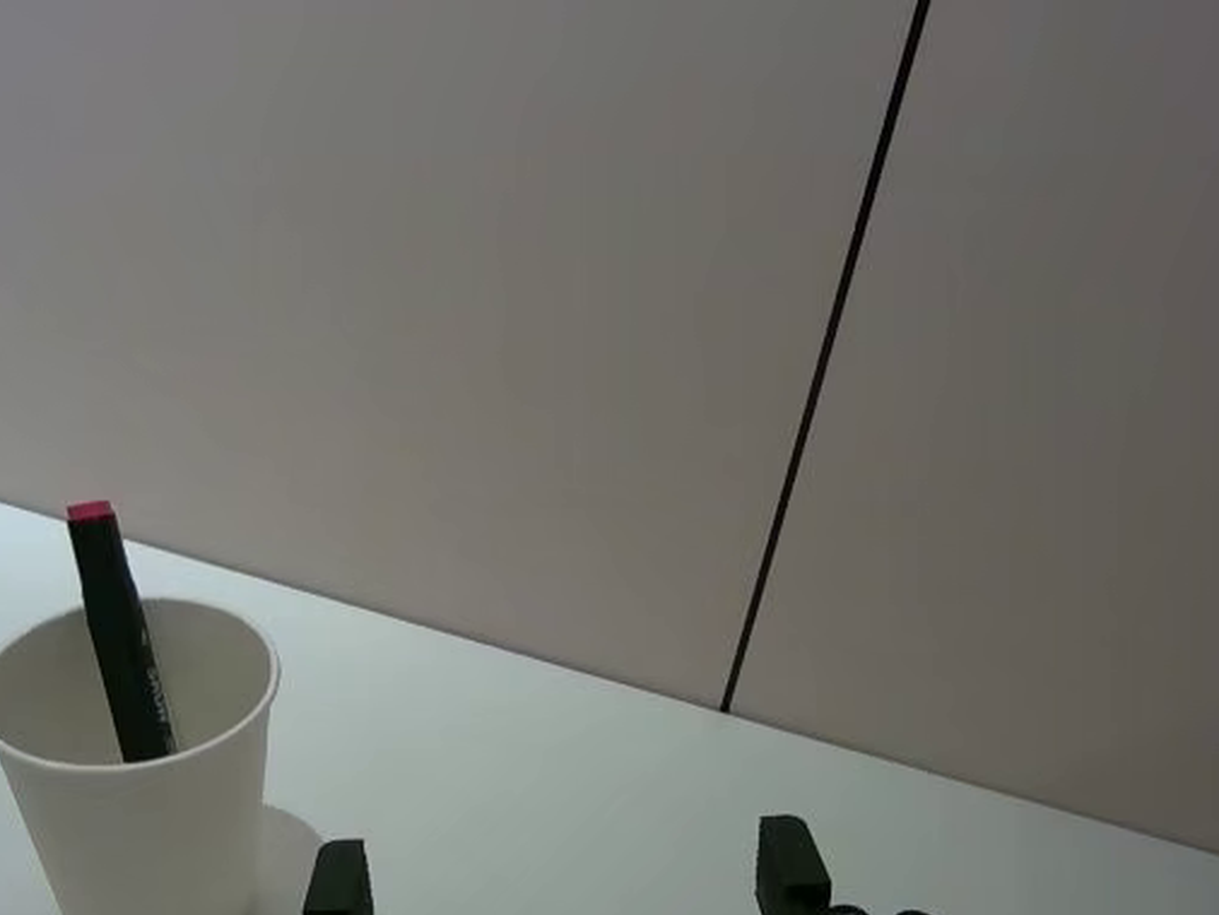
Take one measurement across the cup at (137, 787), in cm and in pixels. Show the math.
Physical span ~ 7.6 cm
Endpoints: (31, 836), (266, 729)
Span in pixels = sqrt((266 - 31)**2 + (836 - 729)**2) = 258 px
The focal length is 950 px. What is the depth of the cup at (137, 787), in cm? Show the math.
Depth = focal length * physical span / span in pixels = 950 * 7.6 / 258 = 28.0 cm
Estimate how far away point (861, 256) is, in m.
0.374
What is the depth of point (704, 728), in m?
0.490
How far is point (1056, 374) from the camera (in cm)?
37.1
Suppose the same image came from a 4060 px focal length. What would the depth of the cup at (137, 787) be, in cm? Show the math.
Depth = focal length * physical span / span in pixels = 4060 * 7.6 / 258 = 119.6 cm
